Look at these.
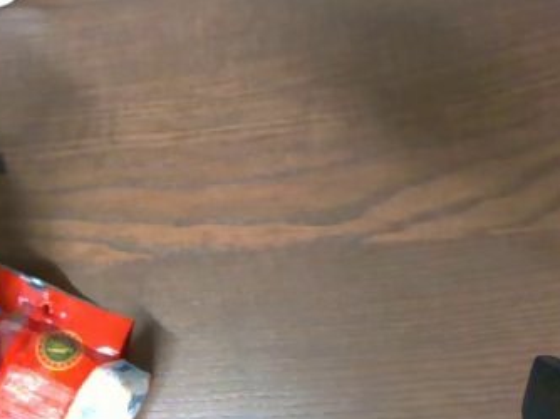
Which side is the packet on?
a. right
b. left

b. left

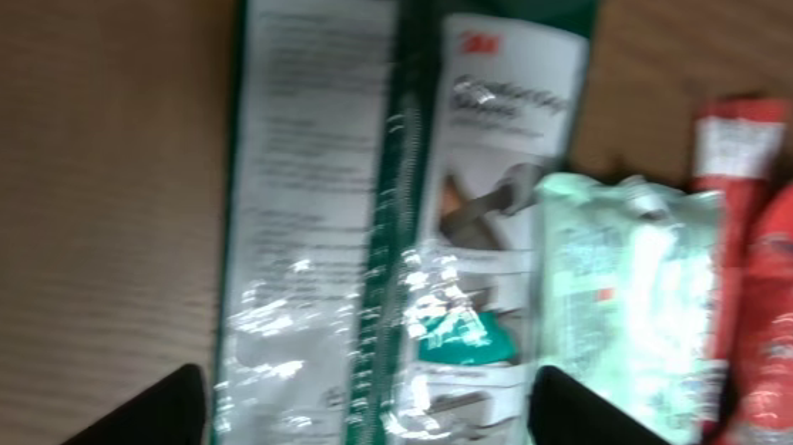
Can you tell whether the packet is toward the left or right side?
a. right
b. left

a. right

